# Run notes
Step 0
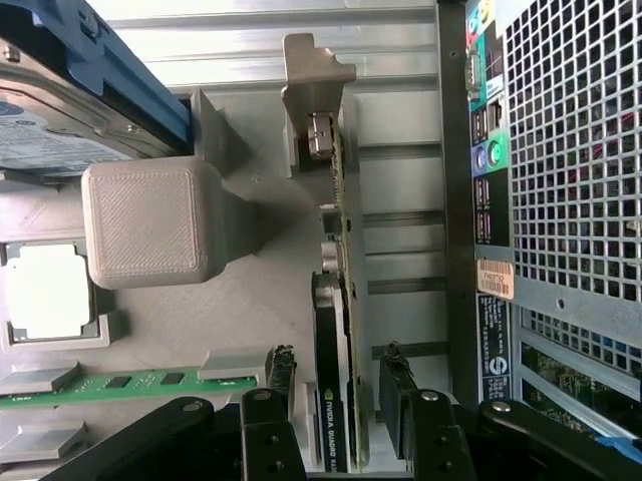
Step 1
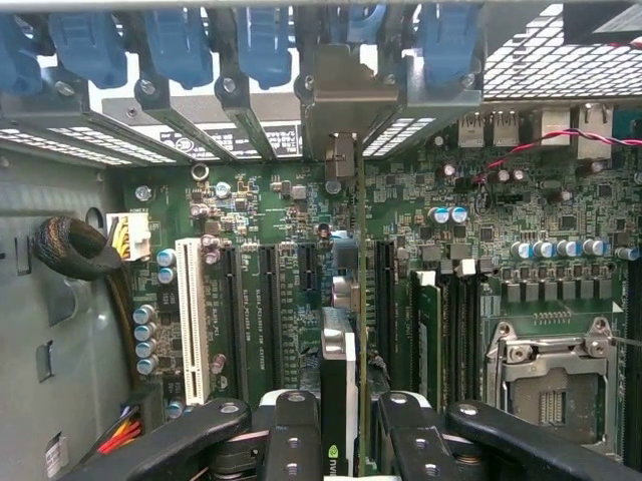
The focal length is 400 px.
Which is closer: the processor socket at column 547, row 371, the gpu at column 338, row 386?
the gpu
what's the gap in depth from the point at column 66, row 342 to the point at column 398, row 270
48 millimetres
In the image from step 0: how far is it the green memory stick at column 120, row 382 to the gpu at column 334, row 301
138 millimetres
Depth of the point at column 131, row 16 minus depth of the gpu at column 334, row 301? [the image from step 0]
71 millimetres
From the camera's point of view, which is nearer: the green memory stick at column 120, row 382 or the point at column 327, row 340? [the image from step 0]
the point at column 327, row 340
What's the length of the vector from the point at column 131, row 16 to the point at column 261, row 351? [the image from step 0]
208 millimetres
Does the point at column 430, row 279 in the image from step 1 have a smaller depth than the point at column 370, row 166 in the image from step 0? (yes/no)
yes
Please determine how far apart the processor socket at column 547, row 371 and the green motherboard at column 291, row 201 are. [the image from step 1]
170 millimetres
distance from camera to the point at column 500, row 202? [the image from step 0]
188 millimetres
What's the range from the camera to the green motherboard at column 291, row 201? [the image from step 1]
210 millimetres
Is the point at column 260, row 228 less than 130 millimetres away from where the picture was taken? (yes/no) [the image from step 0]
no
